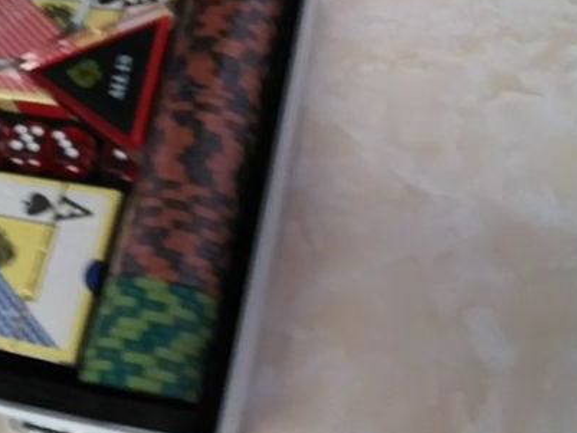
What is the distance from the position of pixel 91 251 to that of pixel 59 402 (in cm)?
5.5

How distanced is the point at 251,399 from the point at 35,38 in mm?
165

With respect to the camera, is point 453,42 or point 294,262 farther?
point 453,42

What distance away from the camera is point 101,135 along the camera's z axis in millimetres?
269

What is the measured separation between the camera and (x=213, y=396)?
0.227m

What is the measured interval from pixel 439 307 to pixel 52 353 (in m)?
0.139

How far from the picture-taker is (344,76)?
12.03 inches

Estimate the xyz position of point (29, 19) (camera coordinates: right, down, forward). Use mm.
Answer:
(-106, -81, 284)

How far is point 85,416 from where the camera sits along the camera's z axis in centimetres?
22.2

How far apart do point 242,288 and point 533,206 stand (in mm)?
121

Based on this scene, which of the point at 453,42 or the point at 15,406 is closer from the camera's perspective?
the point at 15,406

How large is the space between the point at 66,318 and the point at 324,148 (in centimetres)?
12.0

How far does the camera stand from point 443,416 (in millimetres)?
254

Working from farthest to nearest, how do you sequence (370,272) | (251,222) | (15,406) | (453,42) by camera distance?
(453,42) → (370,272) → (251,222) → (15,406)

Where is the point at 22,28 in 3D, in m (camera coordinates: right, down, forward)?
(-0.109, -0.077, 0.283)

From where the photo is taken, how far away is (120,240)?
0.790 ft

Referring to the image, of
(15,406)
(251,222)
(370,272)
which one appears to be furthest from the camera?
(370,272)

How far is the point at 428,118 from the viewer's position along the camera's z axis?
0.977 feet

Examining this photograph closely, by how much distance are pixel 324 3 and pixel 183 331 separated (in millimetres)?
169

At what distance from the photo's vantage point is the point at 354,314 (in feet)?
0.880

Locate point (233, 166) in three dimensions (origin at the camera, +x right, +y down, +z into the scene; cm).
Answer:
(-1.9, -1.7, 25.0)

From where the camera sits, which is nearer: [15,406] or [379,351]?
[15,406]

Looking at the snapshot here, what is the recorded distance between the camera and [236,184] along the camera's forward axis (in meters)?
0.249
